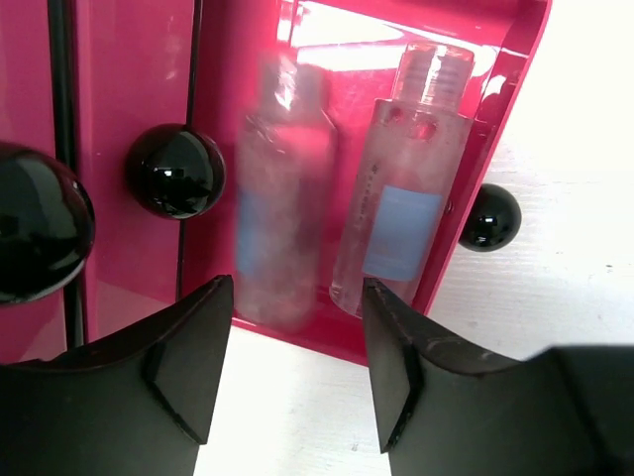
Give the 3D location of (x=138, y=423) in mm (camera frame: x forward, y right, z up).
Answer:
(71, -32, -34)

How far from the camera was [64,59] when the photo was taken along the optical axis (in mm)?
89

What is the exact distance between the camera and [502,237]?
0.527ft

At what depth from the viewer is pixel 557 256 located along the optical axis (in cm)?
18.9

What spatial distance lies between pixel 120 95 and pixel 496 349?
0.21m

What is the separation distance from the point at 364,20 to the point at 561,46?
8.4 centimetres

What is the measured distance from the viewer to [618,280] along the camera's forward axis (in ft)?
0.61

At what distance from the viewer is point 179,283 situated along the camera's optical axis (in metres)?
0.17

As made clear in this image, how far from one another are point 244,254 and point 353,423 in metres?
0.15

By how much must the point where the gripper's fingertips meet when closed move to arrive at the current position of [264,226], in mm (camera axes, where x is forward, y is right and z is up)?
(21, -15, 23)

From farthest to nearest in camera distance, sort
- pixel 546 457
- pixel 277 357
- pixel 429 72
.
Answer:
pixel 277 357 > pixel 429 72 > pixel 546 457

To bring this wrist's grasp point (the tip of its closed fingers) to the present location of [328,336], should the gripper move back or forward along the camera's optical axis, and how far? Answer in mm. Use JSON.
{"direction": "forward", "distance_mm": 50}

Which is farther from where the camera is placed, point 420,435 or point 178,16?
point 178,16

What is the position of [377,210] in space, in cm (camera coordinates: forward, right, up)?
(15.5, 2.7, 1.2)

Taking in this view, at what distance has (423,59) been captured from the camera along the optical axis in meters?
0.14

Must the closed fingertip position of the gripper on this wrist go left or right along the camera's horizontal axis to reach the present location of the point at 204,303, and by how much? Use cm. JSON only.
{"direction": "left", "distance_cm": 2.5}

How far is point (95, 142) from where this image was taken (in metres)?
0.10

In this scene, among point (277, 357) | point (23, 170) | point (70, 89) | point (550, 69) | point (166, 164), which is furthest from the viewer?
point (277, 357)

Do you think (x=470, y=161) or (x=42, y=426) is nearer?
(x=42, y=426)

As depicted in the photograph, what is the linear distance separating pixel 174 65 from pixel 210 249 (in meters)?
0.11

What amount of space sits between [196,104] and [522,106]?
0.15 m

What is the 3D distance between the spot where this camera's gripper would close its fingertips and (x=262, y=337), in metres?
0.11

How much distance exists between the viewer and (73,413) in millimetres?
54

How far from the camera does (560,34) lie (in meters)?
0.16

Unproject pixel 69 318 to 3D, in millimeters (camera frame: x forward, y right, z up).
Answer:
(115, -72, -23)

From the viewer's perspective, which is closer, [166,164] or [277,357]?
[166,164]

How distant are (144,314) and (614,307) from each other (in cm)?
21.9
